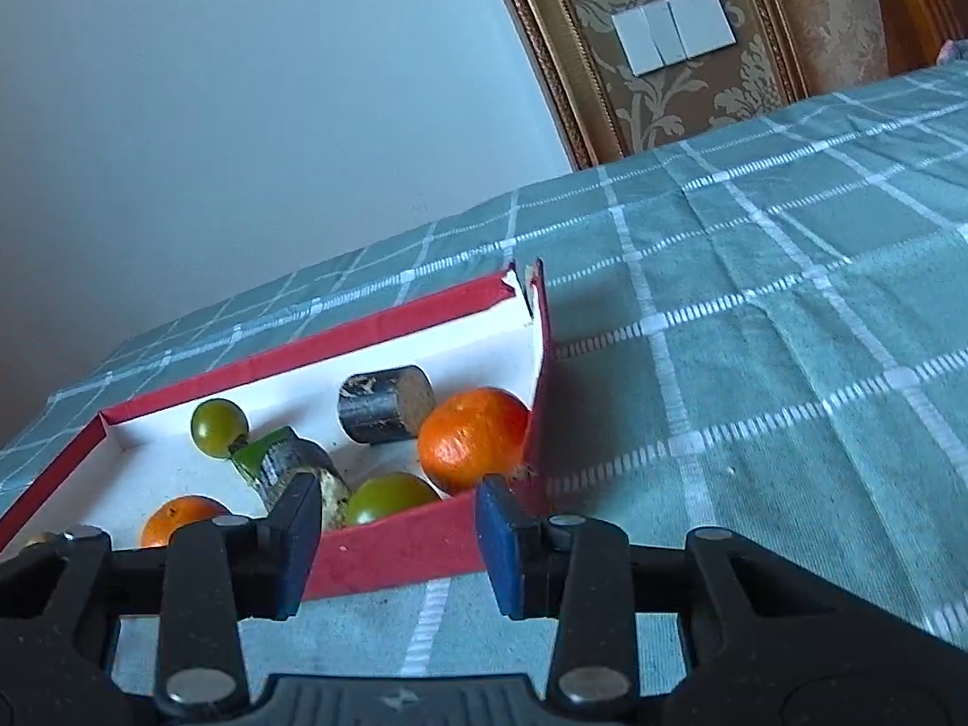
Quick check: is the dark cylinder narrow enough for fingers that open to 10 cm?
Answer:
Yes
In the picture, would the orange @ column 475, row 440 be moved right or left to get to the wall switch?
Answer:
right
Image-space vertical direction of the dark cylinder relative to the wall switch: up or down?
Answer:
down
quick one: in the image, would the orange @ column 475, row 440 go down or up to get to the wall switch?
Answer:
up
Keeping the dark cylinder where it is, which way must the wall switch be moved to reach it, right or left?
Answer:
left
